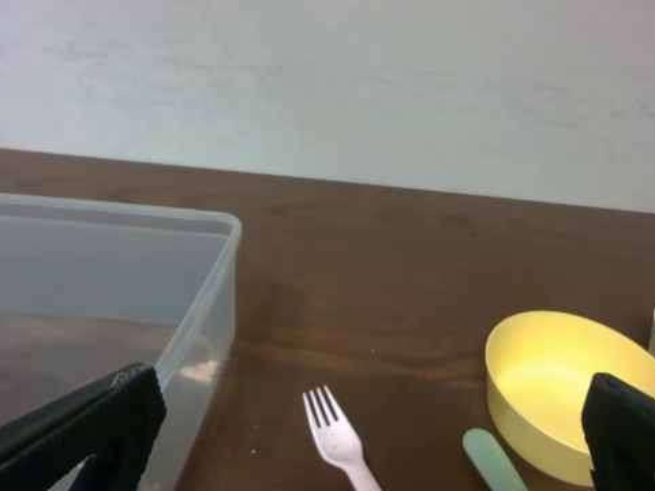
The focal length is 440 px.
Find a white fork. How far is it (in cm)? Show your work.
Pixel: (337, 442)
Opposite edges: (319, 453), (356, 434)
Span in pixels = √((356 − 319)² + (453 − 434)²) = 42 px
Actual span ≈ 2.5 cm
Distance from the camera = focal length × actual span / span in pixels = 440 × 2.5 / 42 = 26.2 cm
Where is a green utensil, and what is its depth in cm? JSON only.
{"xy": [493, 463], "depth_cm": 26.7}
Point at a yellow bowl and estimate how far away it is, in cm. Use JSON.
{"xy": [550, 348], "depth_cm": 33.3}
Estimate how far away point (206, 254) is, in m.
0.317
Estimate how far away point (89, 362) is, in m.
0.312
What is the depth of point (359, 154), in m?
0.583
